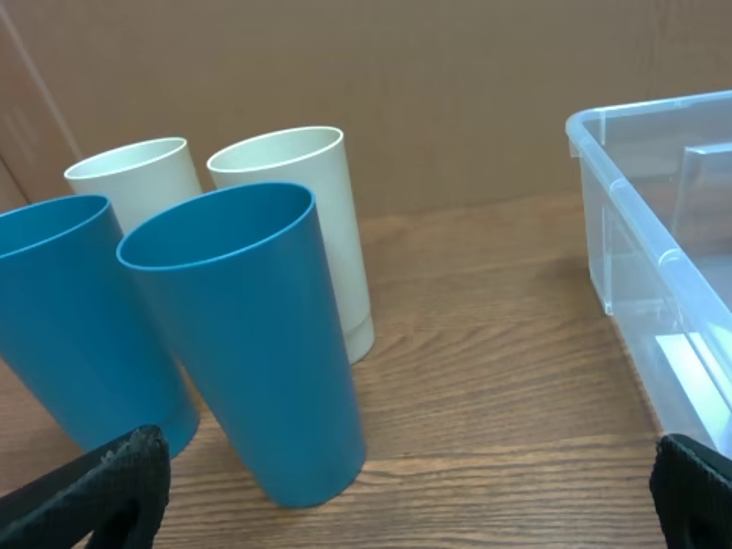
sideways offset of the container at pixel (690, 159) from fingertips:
Right by 214 mm
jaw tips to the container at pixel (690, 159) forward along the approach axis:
314 mm
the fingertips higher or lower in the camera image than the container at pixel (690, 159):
Lower
